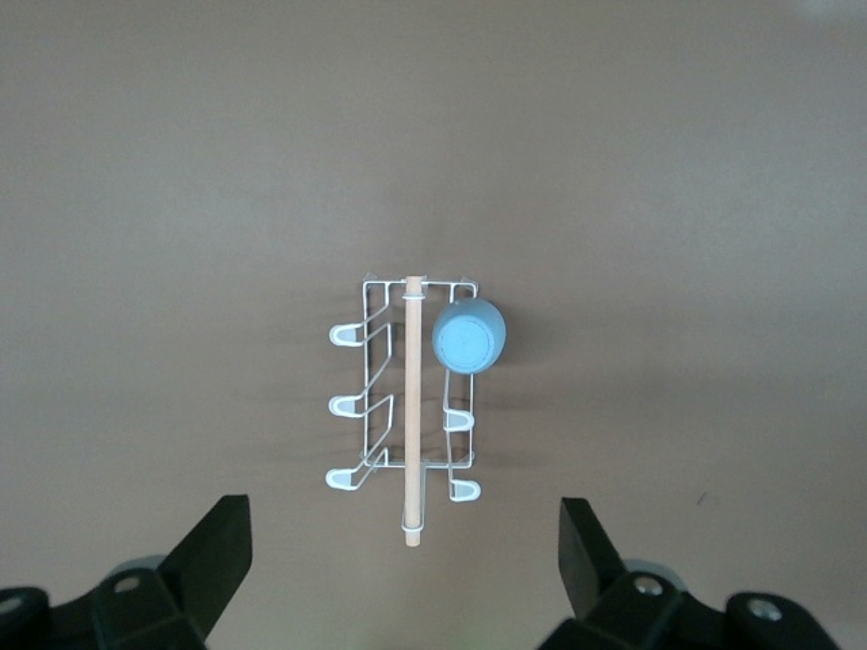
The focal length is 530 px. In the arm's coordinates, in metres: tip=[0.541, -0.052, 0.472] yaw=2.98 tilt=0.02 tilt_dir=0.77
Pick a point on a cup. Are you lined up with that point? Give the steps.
Cup: pixel (469, 336)
Going straight down, the gripper lands at: (433, 342)
Gap right in the picture ~ 0.035 m
Gap up in the picture ~ 0.025 m
Picture right, in the arm's axes = (cos(yaw), sin(yaw)) = (cos(2.98), sin(2.98)) = (-0.987, 0.161)
Picture up, in the arm's axes = (-sin(yaw), cos(yaw)) = (-0.161, -0.987)
Move = gap right * picture right + gap up * picture up = 0.035 * (-0.987, 0.161) + 0.025 * (-0.161, -0.987) = (-0.039, -0.019) m
Target = tip + move = (0.541, -0.052) + (-0.039, -0.019) = (0.502, -0.071) m
Distance to move = sqrt((-0.039)**2 + (-0.019)**2) = 0.043 m
Lined up (within 0.02 m)? 0.043 >= 0.02, so no
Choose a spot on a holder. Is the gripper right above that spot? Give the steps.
Holder: pixel (350, 402)
Going straight down, the gripper lands at: (433, 342)
Gap right in the picture ~ -0.076 m
Gap up in the picture ~ -0.037 m
Picture right, in the arm's axes = (cos(yaw), sin(yaw)) = (cos(2.98), sin(2.98)) = (-0.987, 0.161)
Picture up, in the arm's axes = (-sin(yaw), cos(yaw)) = (-0.161, -0.987)
Move = gap right * picture right + gap up * picture up = -0.076 * (-0.987, 0.161) + (-0.037) * (-0.161, -0.987) = (0.081, 0.024) m
Target = tip + move = (0.541, -0.052) + (0.081, 0.024) = (0.622, -0.028) m
Distance to move = sqrt(0.081**2 + 0.024**2) = 0.084 m
Lined up (within 0.02 m)? 0.084 >= 0.02, so no
